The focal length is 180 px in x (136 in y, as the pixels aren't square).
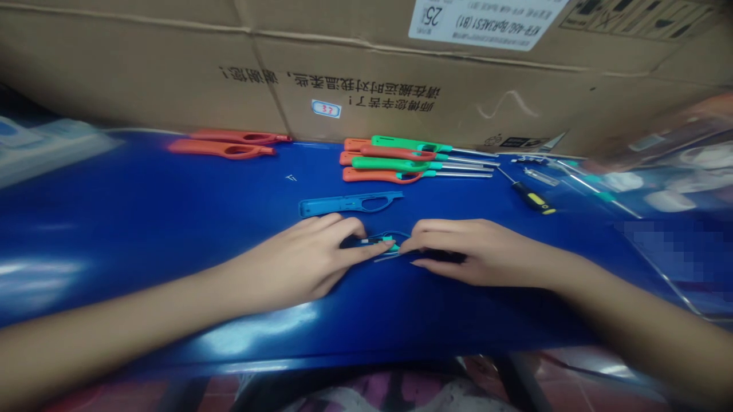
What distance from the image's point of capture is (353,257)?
17.4 centimetres

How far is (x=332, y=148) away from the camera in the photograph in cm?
33.4

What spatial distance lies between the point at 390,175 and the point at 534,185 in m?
0.426

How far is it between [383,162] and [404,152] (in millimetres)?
50

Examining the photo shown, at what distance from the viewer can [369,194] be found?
27.7 cm

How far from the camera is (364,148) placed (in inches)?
11.37

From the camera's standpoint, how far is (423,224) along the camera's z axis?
200 millimetres

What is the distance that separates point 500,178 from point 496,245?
248 mm

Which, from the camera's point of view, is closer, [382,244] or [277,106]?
[382,244]

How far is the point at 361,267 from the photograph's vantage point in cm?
20.3

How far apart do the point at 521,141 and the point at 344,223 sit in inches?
16.61

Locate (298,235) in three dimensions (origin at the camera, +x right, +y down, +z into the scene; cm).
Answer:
(-7.0, 3.8, 17.4)

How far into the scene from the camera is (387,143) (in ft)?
1.056

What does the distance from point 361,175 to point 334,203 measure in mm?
74

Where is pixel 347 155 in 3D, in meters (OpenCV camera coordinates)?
(-0.042, -0.113, 0.310)

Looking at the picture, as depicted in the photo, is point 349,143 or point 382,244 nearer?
point 382,244

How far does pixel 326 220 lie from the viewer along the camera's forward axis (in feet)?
0.636

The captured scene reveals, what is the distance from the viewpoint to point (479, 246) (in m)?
0.164

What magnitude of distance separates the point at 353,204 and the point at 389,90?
0.217 metres

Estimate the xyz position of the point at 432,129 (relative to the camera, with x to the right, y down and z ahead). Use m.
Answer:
(0.108, -0.184, 0.332)
